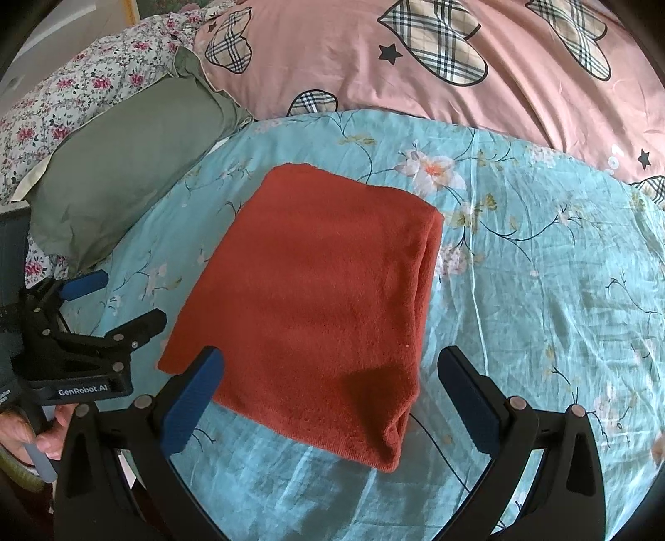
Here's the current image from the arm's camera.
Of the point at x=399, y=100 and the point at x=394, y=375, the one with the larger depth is the point at x=399, y=100.
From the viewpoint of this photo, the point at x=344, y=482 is one hundred forty-eight millimetres away.
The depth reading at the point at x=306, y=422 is one hundred fifty-nine millimetres.
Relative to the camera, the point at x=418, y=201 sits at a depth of two hundred sixty-three millimetres.
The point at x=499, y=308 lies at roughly two hundred eleven millimetres from the camera.
